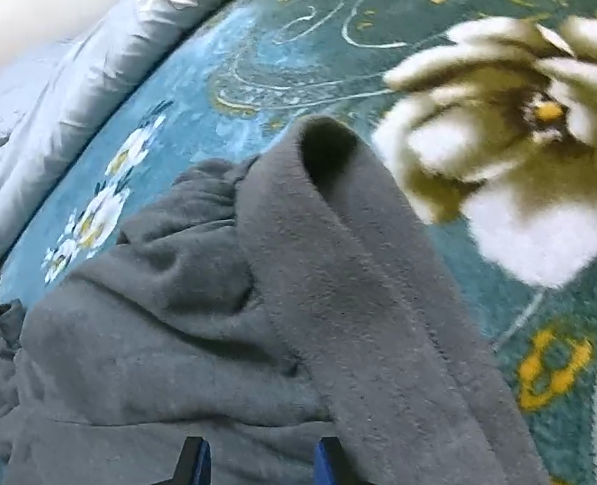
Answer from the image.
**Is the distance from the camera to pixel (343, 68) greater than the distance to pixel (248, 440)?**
Yep.

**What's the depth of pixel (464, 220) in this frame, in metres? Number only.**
0.146

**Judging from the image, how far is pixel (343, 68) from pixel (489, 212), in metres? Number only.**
0.150

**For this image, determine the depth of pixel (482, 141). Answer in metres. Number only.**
0.158

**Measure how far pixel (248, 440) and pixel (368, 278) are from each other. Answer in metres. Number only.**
0.071

